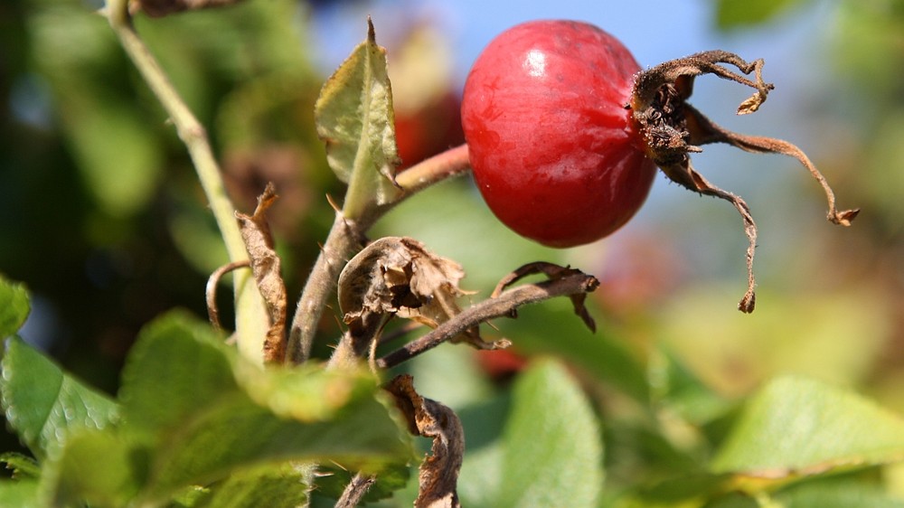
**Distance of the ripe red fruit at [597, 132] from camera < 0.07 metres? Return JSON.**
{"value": false}

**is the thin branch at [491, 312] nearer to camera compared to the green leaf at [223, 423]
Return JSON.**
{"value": false}

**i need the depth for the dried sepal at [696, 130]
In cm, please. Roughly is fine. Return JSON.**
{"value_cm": 17}

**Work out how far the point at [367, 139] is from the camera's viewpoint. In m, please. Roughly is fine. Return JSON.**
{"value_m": 0.16}

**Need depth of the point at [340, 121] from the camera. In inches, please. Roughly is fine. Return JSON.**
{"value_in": 6}

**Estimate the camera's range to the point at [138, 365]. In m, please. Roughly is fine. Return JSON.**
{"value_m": 0.13}

